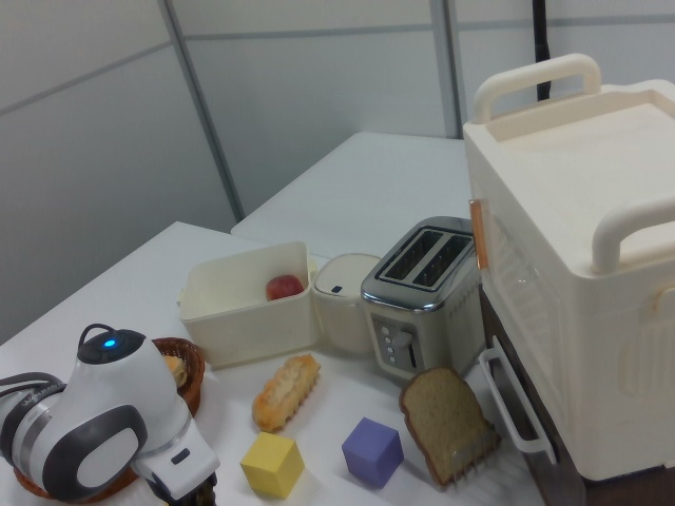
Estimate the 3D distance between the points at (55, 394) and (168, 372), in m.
0.120
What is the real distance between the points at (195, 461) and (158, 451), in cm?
4.4
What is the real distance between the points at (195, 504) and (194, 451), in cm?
12.3
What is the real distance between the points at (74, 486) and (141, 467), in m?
0.104
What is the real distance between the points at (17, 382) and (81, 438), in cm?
13.4
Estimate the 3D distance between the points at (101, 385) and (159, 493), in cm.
20.0
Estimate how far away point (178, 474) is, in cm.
71.9
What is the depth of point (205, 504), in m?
0.893
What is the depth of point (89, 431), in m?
0.649
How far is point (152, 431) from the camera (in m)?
0.718
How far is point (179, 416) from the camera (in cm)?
74.7
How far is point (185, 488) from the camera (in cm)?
71.4
